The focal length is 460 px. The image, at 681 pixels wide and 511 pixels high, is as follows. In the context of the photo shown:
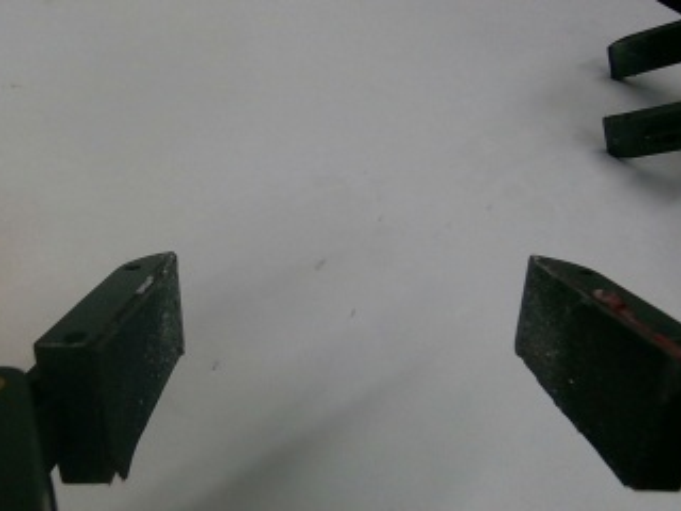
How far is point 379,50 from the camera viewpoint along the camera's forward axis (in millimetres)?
265

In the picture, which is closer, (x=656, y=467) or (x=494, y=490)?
(x=656, y=467)

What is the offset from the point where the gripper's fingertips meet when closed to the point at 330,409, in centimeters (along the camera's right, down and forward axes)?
(-0.4, 4.1, 3.0)

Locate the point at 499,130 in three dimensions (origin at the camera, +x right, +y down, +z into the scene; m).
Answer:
(0.082, -0.065, 0.247)

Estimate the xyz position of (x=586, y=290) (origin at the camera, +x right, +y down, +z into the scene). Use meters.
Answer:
(0.043, 0.006, 0.084)

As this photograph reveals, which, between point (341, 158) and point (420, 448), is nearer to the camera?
point (420, 448)

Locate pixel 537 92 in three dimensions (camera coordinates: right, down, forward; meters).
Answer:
(0.113, -0.094, 0.276)

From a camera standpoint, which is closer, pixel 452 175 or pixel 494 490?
pixel 494 490

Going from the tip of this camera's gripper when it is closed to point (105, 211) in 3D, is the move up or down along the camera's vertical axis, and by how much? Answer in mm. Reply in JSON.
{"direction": "up", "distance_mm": 24}

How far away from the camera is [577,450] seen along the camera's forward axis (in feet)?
0.514

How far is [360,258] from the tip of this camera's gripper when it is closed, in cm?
6.7

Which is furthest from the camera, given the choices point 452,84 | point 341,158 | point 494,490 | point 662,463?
point 452,84

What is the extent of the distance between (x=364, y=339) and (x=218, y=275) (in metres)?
0.056

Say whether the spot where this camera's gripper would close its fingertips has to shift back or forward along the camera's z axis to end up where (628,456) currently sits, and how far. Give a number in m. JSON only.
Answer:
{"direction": "back", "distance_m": 0.040}

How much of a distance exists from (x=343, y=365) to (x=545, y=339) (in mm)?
75

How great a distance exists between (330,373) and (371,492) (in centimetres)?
3.7

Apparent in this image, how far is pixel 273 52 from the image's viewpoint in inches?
9.53

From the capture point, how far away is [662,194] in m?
0.247

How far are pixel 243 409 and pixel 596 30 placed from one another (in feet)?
1.175

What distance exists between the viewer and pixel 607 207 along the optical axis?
0.759 feet

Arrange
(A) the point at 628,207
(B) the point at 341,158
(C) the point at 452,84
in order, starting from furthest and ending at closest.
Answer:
1. (C) the point at 452,84
2. (A) the point at 628,207
3. (B) the point at 341,158

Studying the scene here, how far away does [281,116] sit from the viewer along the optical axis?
0.215m

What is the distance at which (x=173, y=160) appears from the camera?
0.607 feet

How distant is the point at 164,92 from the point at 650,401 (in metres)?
0.209

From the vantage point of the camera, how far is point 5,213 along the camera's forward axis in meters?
0.154

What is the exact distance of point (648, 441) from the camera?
0.071 metres

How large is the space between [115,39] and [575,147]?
0.795ft
